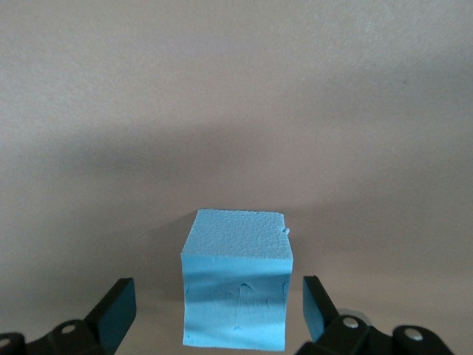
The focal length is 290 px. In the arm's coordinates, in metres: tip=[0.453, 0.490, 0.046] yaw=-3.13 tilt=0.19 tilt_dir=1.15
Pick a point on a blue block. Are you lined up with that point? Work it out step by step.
Blue block: at (237, 254)
Where the gripper would land: (219, 282)
Error right in the picture: about 0.011 m
Error up in the picture: about 0.026 m
Picture right, in the arm's axes = (cos(yaw), sin(yaw)) = (cos(-3.13), sin(-3.13)) = (-1.000, -0.012)
Picture up, in the arm's axes = (-sin(yaw), cos(yaw)) = (0.012, -1.000)
Move = error right * picture right + error up * picture up = 0.011 * (-1.000, -0.012) + 0.026 * (0.012, -1.000) = (-0.011, -0.026) m
Target = tip + move = (0.453, 0.490) + (-0.011, -0.026) = (0.442, 0.464) m
Distance to move = sqrt((-0.011)^2 + (-0.026)^2) = 0.028 m
Lined up (within 0.02 m)? 0.028 >= 0.02, so no
